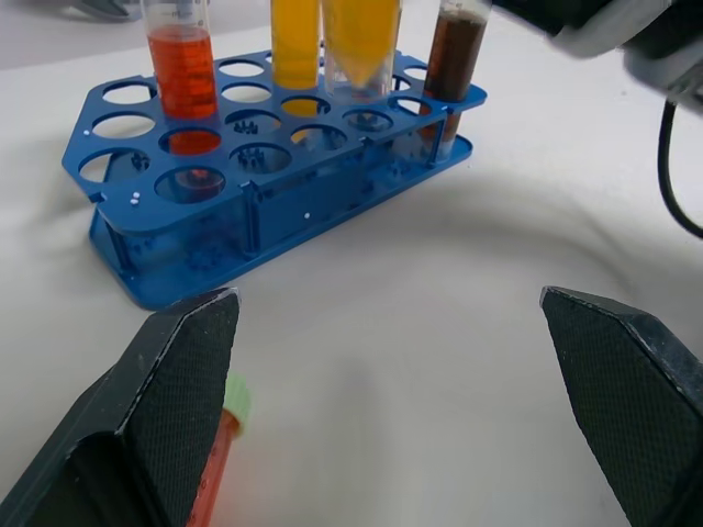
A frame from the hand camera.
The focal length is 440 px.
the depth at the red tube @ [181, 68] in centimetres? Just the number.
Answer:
20.8
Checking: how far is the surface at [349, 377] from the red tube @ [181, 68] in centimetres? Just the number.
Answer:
16.6
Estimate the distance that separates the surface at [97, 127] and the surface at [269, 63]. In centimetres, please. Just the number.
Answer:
11.5
